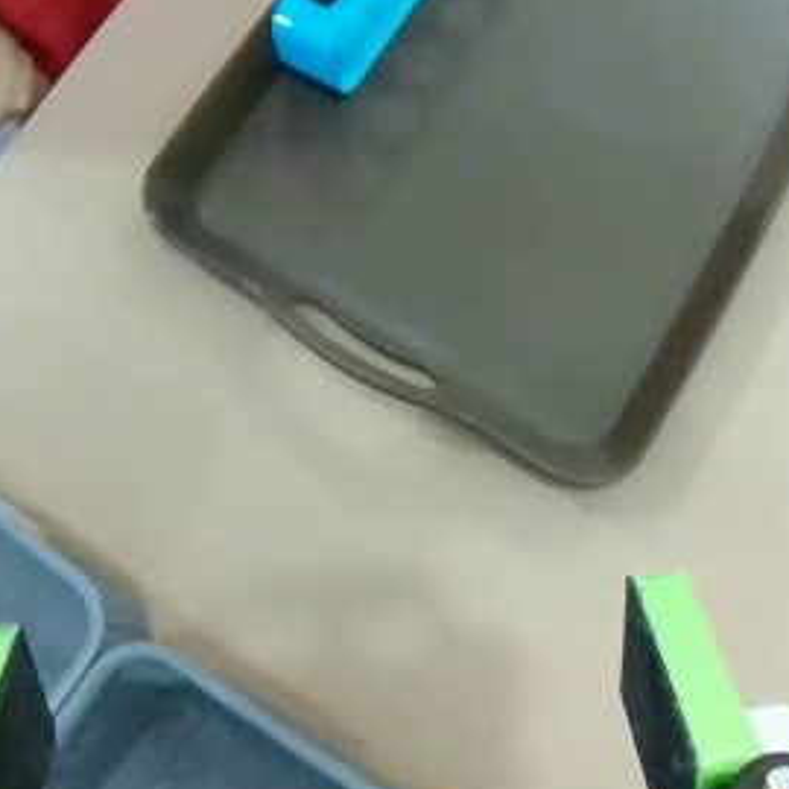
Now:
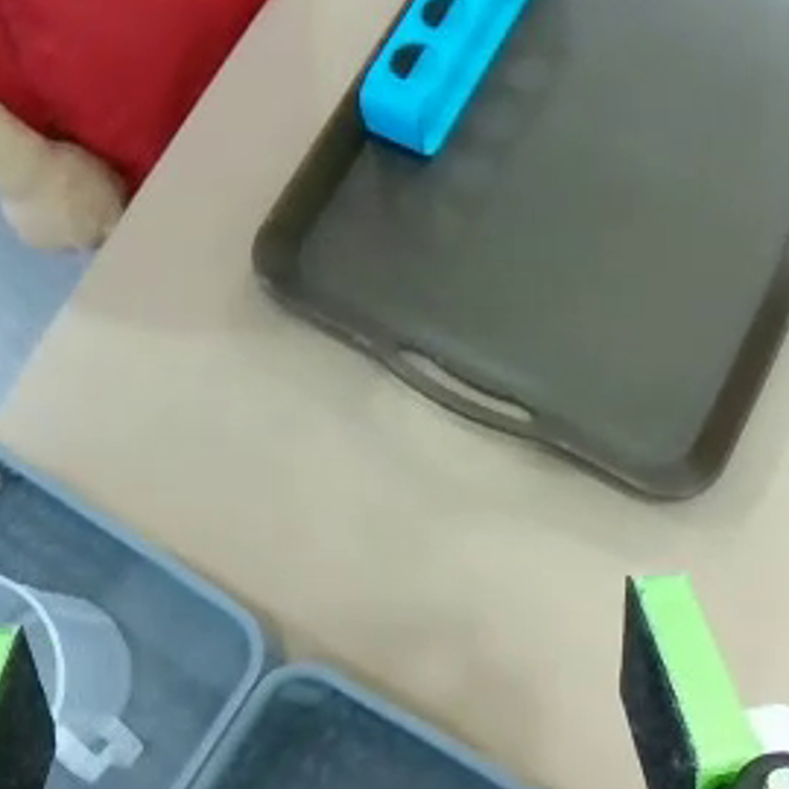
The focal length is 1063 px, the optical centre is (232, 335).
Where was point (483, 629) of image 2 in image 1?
[367, 615]
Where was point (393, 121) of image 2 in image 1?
[307, 52]
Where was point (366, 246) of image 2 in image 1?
[270, 187]
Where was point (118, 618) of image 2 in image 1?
out of view
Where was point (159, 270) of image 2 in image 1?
[46, 201]
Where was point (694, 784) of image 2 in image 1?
on the gripper
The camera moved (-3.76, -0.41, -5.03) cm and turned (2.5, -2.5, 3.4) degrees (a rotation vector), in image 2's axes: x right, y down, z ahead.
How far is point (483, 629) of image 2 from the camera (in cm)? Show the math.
Match in image 1: (367, 615)
Lens distortion: too large to triangulate
Estimated depth ≈ 53.6 cm
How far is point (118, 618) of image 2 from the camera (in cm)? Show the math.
Match in image 1: out of view, so can't triangulate
Estimated depth ≈ 57.4 cm
